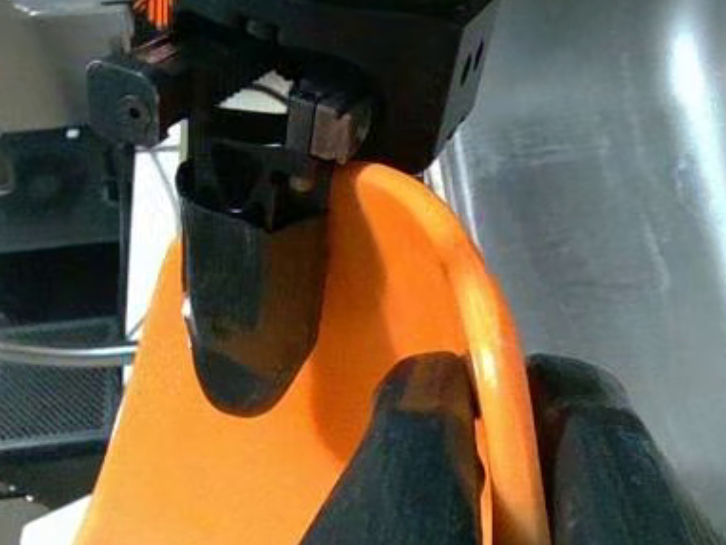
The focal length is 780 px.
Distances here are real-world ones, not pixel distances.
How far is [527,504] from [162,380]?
0.509 feet

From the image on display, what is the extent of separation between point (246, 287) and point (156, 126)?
36 mm

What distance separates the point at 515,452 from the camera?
0.240ft

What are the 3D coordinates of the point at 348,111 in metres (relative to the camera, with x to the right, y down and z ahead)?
(-0.002, -0.025, 0.125)

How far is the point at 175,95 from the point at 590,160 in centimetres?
44.1

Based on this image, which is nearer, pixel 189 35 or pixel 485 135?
pixel 189 35

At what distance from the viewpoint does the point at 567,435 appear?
0.073 m

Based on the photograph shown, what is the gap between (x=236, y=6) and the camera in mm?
121

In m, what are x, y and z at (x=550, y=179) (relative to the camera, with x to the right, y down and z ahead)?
(0.127, -0.062, 0.518)

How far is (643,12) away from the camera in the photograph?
0.531m

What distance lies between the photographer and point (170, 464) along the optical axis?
0.210 metres

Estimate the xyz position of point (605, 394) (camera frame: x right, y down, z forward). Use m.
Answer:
(0.026, 0.013, 0.080)

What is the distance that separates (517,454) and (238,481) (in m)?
0.138

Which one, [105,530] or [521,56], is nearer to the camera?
[105,530]

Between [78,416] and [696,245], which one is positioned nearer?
[696,245]

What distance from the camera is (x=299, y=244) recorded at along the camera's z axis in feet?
0.463

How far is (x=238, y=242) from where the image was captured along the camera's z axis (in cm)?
13.9

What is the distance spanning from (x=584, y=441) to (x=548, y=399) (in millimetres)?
10

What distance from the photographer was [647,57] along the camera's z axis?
536 mm

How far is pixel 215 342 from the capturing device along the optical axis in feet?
0.514

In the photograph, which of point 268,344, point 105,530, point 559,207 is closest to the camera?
point 268,344

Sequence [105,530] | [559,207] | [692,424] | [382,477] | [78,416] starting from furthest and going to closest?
[78,416] → [559,207] → [692,424] → [105,530] → [382,477]

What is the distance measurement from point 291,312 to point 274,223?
23 millimetres
